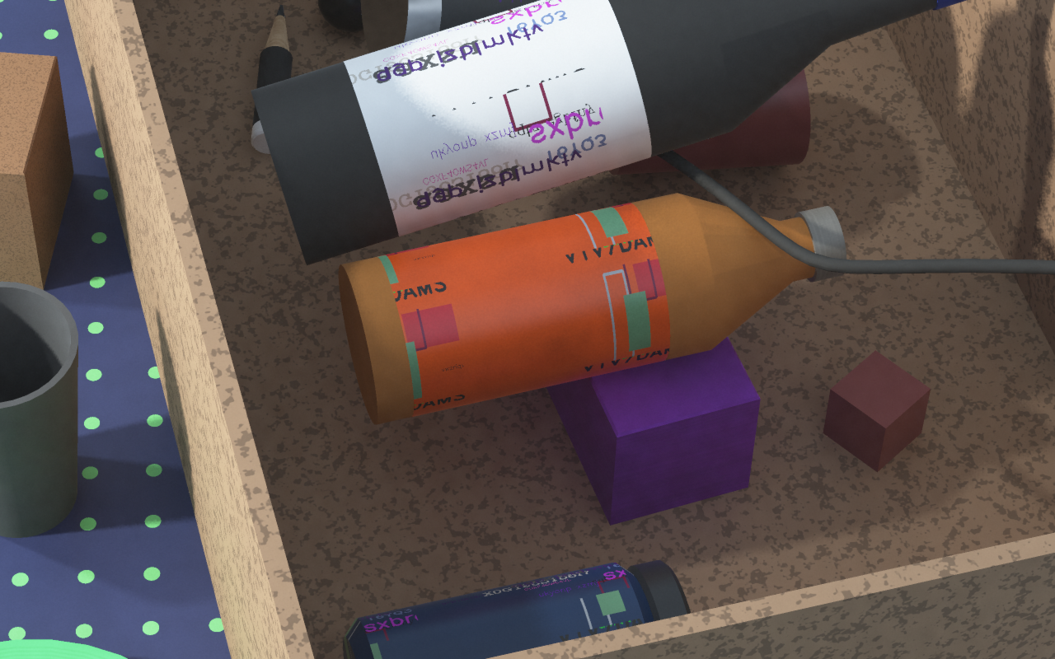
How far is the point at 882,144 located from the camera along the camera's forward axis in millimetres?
1358

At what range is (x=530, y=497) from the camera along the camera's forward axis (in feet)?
3.988

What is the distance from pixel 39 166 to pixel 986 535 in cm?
44.8

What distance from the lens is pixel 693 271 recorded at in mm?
1138

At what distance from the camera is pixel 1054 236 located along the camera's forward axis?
1247 millimetres

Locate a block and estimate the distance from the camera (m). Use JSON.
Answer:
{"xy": [876, 410], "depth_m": 1.211}

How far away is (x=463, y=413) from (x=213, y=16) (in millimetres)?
282

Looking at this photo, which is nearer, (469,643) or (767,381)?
(469,643)

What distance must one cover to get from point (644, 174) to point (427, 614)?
32.3 centimetres

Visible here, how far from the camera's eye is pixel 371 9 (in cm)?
123.6

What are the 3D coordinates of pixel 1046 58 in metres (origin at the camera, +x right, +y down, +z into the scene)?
(0.224, -0.117, 1.217)

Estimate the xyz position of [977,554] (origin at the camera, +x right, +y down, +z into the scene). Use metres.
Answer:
(0.149, 0.075, 0.933)

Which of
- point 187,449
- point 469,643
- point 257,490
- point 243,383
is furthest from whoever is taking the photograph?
point 243,383

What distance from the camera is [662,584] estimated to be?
1106 mm

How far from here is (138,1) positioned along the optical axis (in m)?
1.410

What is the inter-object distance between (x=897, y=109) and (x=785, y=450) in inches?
8.75

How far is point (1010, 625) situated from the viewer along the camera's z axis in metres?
0.963

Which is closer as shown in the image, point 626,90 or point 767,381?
point 626,90
